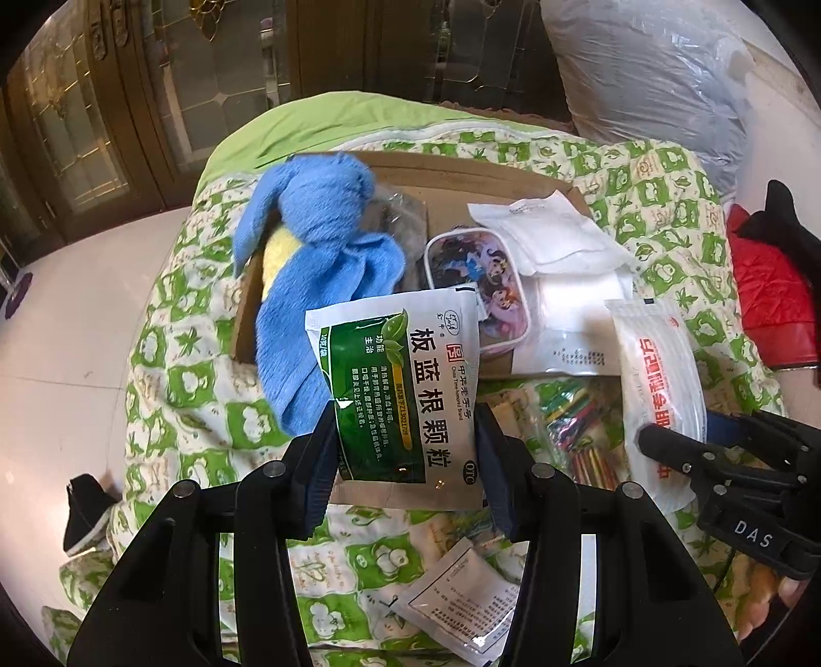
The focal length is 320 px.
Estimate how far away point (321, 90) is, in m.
0.729
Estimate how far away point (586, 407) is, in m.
0.206
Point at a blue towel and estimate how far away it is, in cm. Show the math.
Pixel: (328, 246)
Endpoints: (261, 304), (404, 270)
Size in the image = √((404 - 261)² + (304 - 270)²) = 147 px
Physical size ≈ 8.3 cm
Depth = focal length · physical size / size in the image = 320 · 8.3 / 147 = 18.1 cm
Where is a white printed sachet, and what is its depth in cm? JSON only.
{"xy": [462, 605], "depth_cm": 14.1}
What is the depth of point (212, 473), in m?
0.152
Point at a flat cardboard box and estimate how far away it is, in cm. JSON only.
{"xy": [492, 174], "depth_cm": 27.8}
